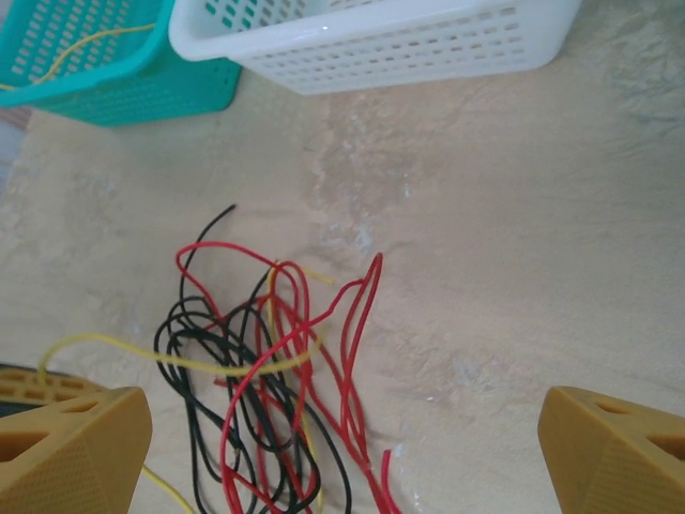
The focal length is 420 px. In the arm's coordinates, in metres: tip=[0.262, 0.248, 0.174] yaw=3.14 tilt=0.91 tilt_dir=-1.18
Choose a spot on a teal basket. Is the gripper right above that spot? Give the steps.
Teal basket: at (122, 79)
Spot straight below the gripper: (476, 407)
Gap right in the image ≈ -0.207 m
Gap up in the image ≈ 0.224 m
Image right, in the arm's axes = (cos(yaw), sin(yaw)) = (cos(3.14), sin(3.14)) = (-1.000, 0.002)
Image up, in the arm's axes = (-sin(yaw), cos(yaw)) = (-0.002, -1.000)
Move = gap right · image right + gap up · image up = -0.207 · (-1.000, 0.002) + 0.224 · (-0.002, -1.000) = (0.207, -0.224) m
Target = tip + move = (0.262, 0.248) + (0.207, -0.224) = (0.469, 0.024) m
Length of the move = √(0.207² + (-0.224)²) = 0.305 m
Lined up (within 0.02 m)? 0.305 ≥ 0.02, so no
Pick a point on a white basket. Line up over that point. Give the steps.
White basket: at (447, 42)
Spot straight below the gripper: (476, 407)
Gap right in the image ≈ 0.017 m (as if seen from straight overhead; perspective puts the point's pixel left of the landing spot)
Gap up in the image ≈ 0.186 m
Image right, in the arm's axes = (cos(yaw), sin(yaw)) = (cos(3.14), sin(3.14)) = (-1.000, 0.002)
Image up, in the arm's axes = (-sin(yaw), cos(yaw)) = (-0.002, -1.000)
Move = gap right · image right + gap up · image up = 0.017 · (-1.000, 0.002) + 0.186 · (-0.002, -1.000) = (-0.017, -0.186) m
Target = tip + move = (0.262, 0.248) + (-0.017, -0.186) = (0.245, 0.062) m
Length of the move = √((-0.017)² + (-0.186)²) = 0.187 m
Lined up to begin with (within 0.02 m)? 0.187 ≥ 0.02, so no
